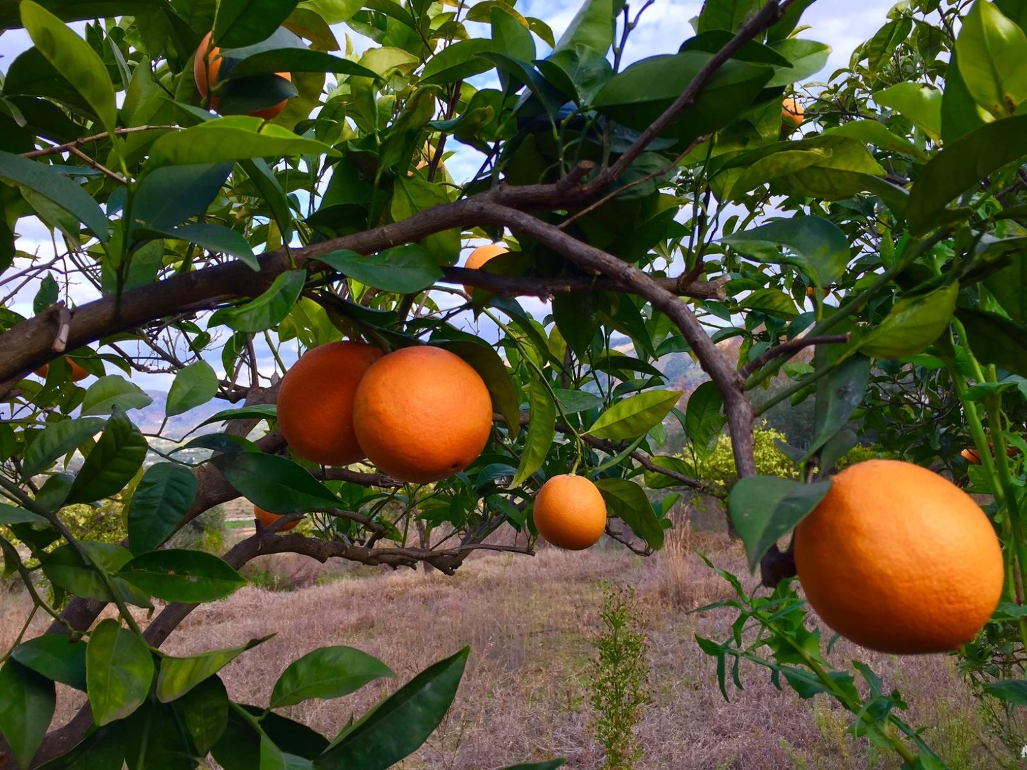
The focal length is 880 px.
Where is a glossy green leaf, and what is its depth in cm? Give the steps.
Position in the image: (230, 144)
Edges: (150, 148), (335, 150)
Size in pixels = √((335 - 150)² + (150 - 148)²) = 185 px
Physical size ≈ 8.5 cm
Distance = focal length × physical size / size in pixels = 880 × 8.5 / 185 = 40.4 cm
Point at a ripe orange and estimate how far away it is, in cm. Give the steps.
Position in the image: (900, 559)
Edges: (811, 513), (994, 608)
Size in pixels = √((994 - 811)² + (608 - 513)²) = 206 px
Physical size ≈ 8.2 cm
Distance = focal length × physical size / size in pixels = 880 × 8.2 / 206 = 35.0 cm
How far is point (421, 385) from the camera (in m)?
0.514
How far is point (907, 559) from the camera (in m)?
0.347
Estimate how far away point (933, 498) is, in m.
0.359
